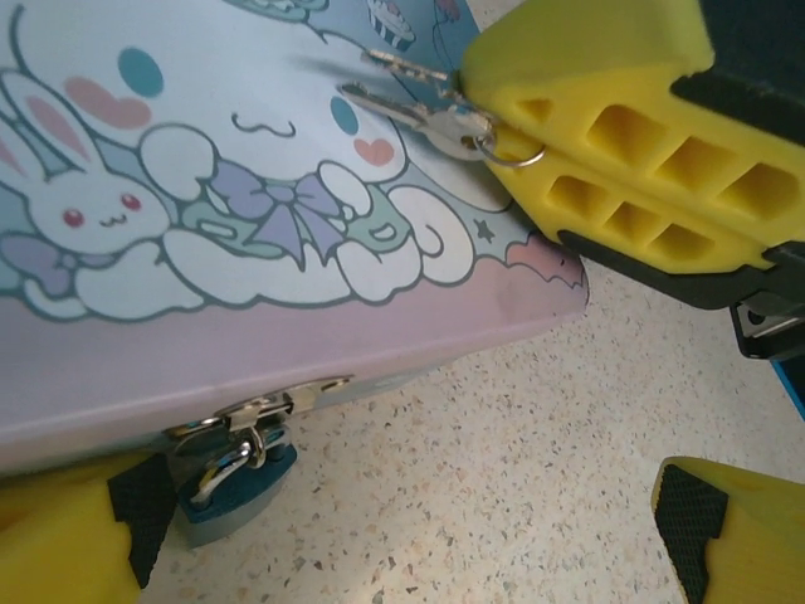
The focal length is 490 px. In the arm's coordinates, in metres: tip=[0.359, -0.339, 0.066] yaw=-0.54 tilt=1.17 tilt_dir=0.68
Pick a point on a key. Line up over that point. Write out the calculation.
Key: pixel (414, 111)
Going straight down, the gripper lands at: (282, 516)
Offset right in the picture ≈ -0.023 m, ignoring height (the point only appears right of the landing spot because of the viewpoint)
Offset up in the picture ≈ 0.061 m
Picture right, in the arm's axes = (cos(yaw), sin(yaw)) = (cos(-0.54), sin(-0.54)) = (0.858, -0.514)
Picture up, in the arm's axes = (-sin(yaw), cos(yaw)) = (0.514, 0.858)
Move = offset right * picture right + offset up * picture up = -0.023 * (0.858, -0.514) + 0.061 * (0.514, 0.858) = (0.012, 0.064) m
Target = tip + move = (0.359, -0.339) + (0.012, 0.064) = (0.371, -0.275) m
Length of the move = sqrt(0.012^2 + 0.064^2) = 0.065 m
Lined up to begin with (within 0.02 m)? 0.065 >= 0.02, so no
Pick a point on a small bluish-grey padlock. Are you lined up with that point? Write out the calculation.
Small bluish-grey padlock: pixel (237, 488)
Going straight down, the gripper lands at: (282, 516)
Offset right in the picture ≈ -0.019 m
Offset up in the picture ≈ 0.003 m
Picture right, in the arm's axes = (cos(yaw), sin(yaw)) = (cos(-0.54), sin(-0.54)) = (0.858, -0.514)
Picture up, in the arm's axes = (-sin(yaw), cos(yaw)) = (0.514, 0.858)
Move = offset right * picture right + offset up * picture up = -0.019 * (0.858, -0.514) + 0.003 * (0.514, 0.858) = (-0.015, 0.012) m
Target = tip + move = (0.359, -0.339) + (-0.015, 0.012) = (0.344, -0.327) m
Length of the move = sqrt((-0.015)^2 + 0.012^2) = 0.019 m
Lined up (within 0.02 m)? 0.019 < 0.02, so yes
